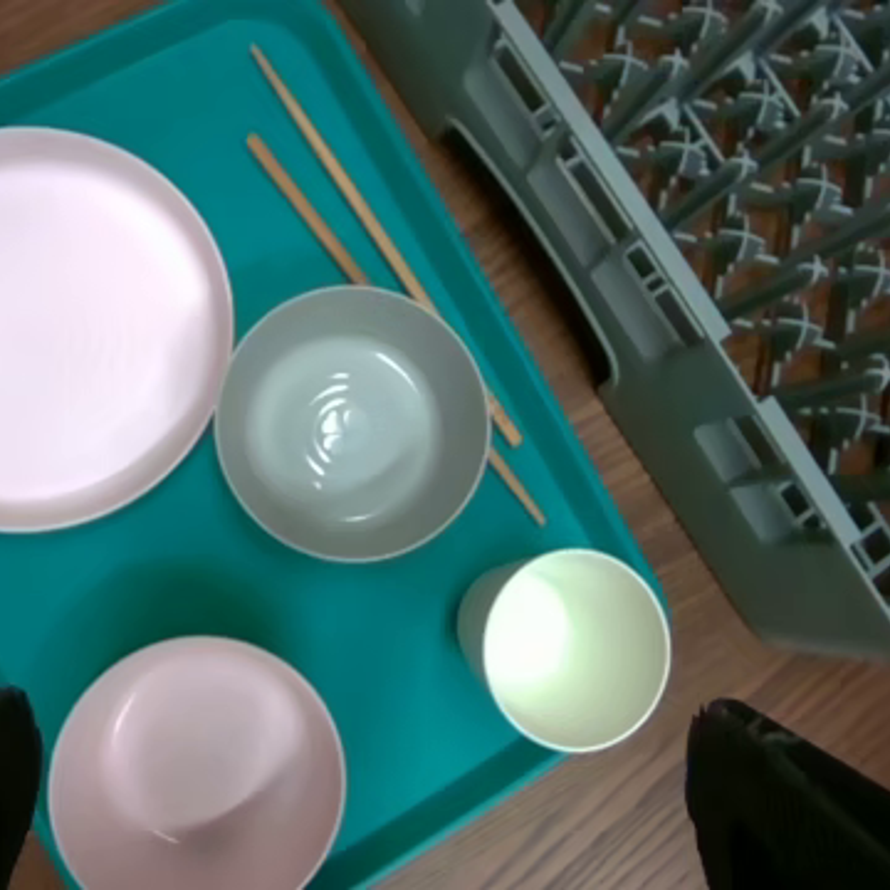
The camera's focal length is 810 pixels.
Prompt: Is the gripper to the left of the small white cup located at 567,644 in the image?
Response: Yes.

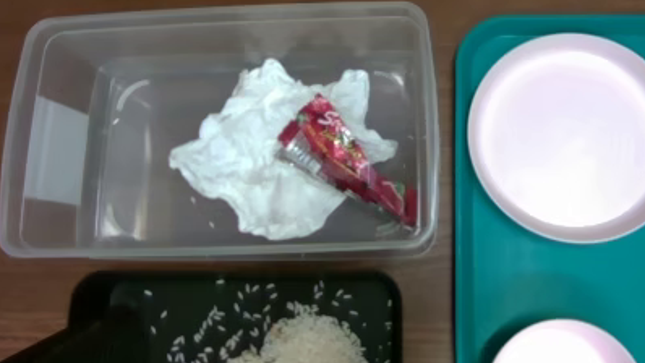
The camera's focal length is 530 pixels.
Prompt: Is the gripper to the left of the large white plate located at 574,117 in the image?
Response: Yes.

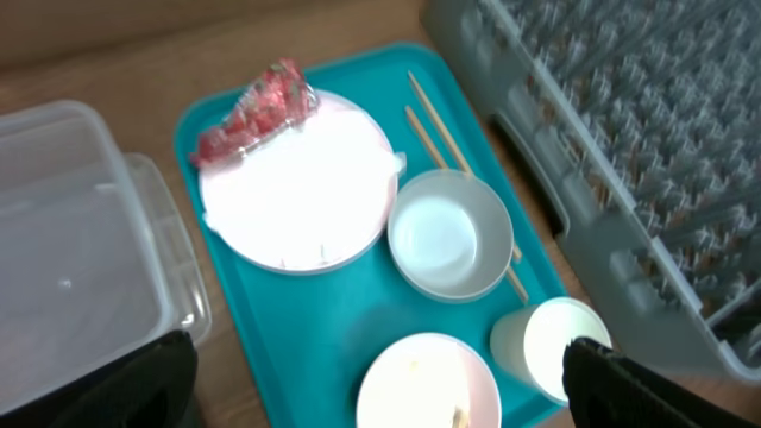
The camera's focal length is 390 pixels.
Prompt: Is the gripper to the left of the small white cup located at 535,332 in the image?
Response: Yes.

